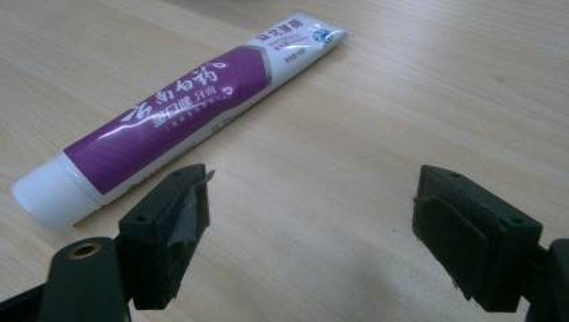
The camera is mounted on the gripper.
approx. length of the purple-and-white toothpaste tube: 185mm
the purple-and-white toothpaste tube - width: 31mm
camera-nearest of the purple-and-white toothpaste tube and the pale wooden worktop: The purple-and-white toothpaste tube
